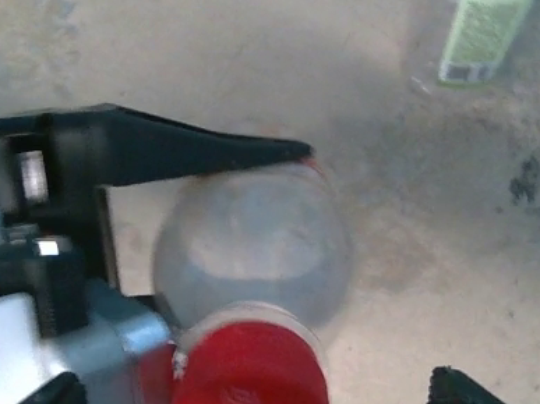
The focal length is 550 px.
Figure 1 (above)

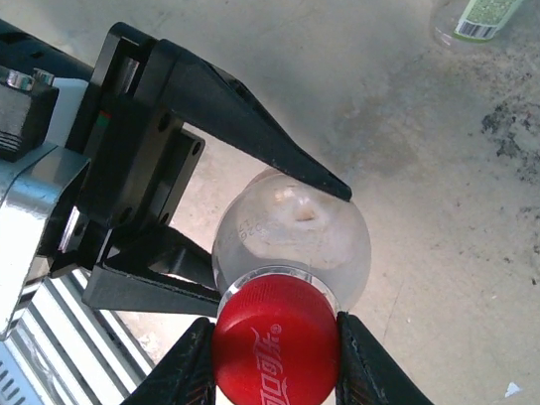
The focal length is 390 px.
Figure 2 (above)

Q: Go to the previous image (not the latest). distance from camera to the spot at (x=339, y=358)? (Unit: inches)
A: Maybe 13.0 inches.
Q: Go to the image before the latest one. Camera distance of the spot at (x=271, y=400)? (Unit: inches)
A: Approximately 3.7 inches.
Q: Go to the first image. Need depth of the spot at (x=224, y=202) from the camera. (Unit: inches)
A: I'd estimate 6.4 inches.
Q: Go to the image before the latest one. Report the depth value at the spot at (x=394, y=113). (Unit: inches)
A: 14.8 inches from the camera.
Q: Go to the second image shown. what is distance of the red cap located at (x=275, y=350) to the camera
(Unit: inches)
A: It's 3.3 inches away.
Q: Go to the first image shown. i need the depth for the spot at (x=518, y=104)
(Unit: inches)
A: The spot at (x=518, y=104) sits about 14.5 inches away.
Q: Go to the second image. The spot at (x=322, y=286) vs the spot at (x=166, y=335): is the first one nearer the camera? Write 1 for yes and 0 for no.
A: 1
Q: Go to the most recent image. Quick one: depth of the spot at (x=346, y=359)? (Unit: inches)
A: Approximately 3.2 inches.
